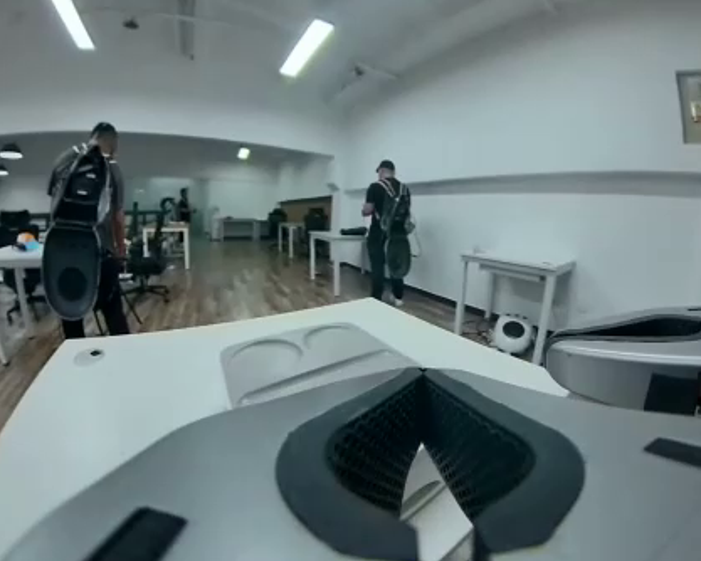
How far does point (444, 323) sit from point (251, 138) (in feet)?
12.781

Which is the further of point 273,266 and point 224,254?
point 224,254

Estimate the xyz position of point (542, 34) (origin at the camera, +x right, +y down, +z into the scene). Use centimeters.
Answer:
(155.1, -217.5, 116.8)

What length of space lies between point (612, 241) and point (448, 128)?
2014 mm

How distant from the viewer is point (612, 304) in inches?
50.21

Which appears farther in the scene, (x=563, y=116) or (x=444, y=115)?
(x=444, y=115)

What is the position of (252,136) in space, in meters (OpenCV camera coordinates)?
(-1.654, -2.197, 3.705)

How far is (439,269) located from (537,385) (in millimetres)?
2660

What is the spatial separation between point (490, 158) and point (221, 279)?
147.88 inches

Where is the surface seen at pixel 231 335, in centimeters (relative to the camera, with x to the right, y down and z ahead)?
(-25.8, 11.9, 55.4)

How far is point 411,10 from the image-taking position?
174.0cm

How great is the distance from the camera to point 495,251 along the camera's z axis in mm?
2182

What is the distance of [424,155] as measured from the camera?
2681mm

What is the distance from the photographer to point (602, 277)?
4.355 ft

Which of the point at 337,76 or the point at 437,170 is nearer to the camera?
the point at 437,170

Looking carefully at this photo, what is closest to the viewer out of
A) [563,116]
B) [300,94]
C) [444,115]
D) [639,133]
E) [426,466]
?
[426,466]

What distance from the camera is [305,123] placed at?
3965mm

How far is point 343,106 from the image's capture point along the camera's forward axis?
4.067 meters

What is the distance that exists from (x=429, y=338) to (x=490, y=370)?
0.530 feet

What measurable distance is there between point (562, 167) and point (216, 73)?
4.767m

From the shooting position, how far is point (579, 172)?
1.297m

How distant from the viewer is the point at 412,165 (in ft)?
9.427

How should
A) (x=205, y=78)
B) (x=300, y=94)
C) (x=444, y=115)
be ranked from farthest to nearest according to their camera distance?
(x=300, y=94) > (x=205, y=78) > (x=444, y=115)
